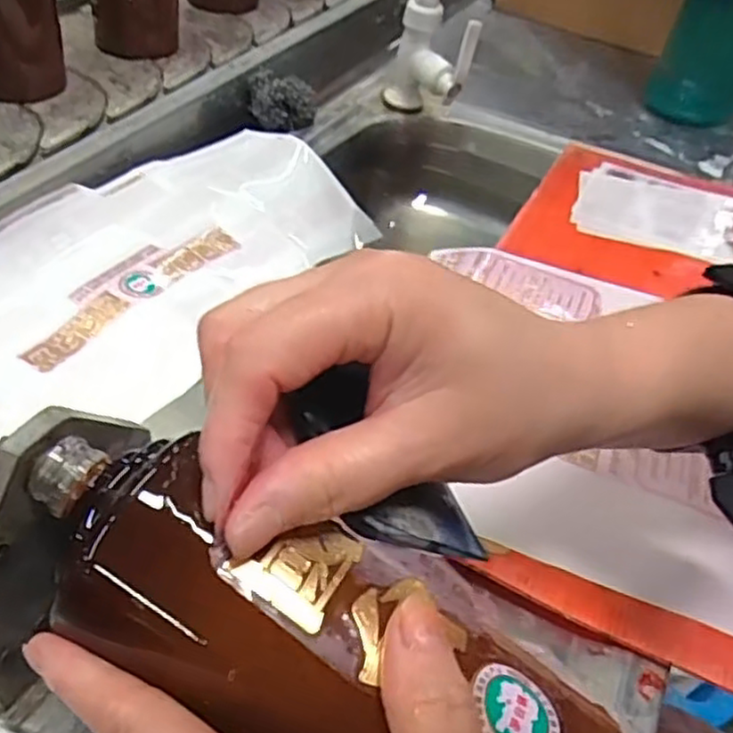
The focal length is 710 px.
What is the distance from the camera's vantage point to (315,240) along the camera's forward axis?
56.5 cm

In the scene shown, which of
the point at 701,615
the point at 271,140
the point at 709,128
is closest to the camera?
the point at 701,615

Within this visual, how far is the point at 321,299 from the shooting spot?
0.614 feet

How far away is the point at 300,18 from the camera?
31.50 inches

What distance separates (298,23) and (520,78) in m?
0.258

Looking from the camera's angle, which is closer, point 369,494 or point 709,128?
point 369,494

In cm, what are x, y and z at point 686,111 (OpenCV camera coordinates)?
(33.8, -27.0, 82.4)

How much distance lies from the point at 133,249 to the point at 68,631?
0.367m

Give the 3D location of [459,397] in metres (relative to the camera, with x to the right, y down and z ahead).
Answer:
(0.024, 0.009, 0.192)

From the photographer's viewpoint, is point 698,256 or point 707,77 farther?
point 707,77

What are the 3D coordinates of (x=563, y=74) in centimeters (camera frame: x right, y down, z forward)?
(21.8, -32.8, 86.0)

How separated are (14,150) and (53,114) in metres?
0.063

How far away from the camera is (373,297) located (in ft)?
0.612

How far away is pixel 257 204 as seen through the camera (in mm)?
577

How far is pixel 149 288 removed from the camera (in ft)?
1.541

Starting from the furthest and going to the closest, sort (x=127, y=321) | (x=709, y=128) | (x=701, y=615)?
(x=709, y=128) > (x=127, y=321) > (x=701, y=615)

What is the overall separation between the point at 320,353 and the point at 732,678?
26.5cm

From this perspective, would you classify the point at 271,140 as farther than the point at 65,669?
Yes

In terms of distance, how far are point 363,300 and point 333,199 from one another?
1.511 feet

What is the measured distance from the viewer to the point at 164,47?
694 mm

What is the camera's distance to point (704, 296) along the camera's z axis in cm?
28.5

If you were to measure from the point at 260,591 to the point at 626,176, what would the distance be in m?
0.596

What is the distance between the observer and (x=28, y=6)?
564mm
